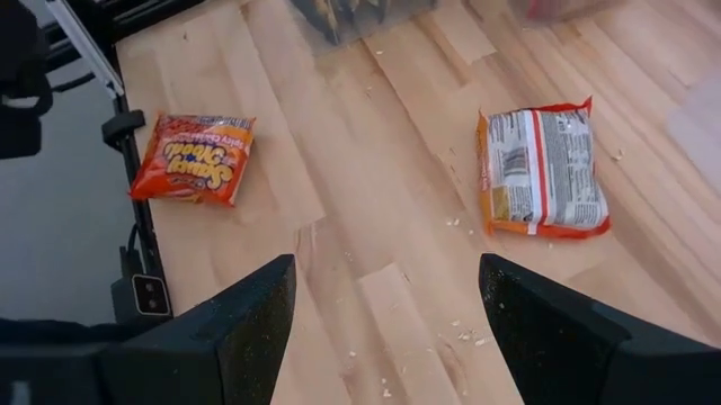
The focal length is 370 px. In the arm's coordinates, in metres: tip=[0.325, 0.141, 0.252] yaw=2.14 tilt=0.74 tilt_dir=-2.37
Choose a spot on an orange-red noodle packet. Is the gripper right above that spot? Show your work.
Orange-red noodle packet: at (198, 145)
Going straight down, the gripper lands at: (418, 320)
Gap right in the image ≈ -0.234 m
Gap up in the image ≈ 0.189 m
Image right, in the arm's axes = (cos(yaw), sin(yaw)) = (cos(2.14), sin(2.14)) = (-0.539, 0.842)
Image up, in the arm's axes = (-sin(yaw), cos(yaw)) = (-0.842, -0.539)
Move = gap right × image right + gap up × image up = -0.234 × (-0.539, 0.842) + 0.189 × (-0.842, -0.539) = (-0.033, -0.299) m
Target = tip + move = (0.325, 0.141) + (-0.033, -0.299) = (0.292, -0.158) m
Length of the move = √((-0.033)² + (-0.299)²) = 0.301 m
Lined up (within 0.02 m)? 0.301 ≥ 0.02, so no
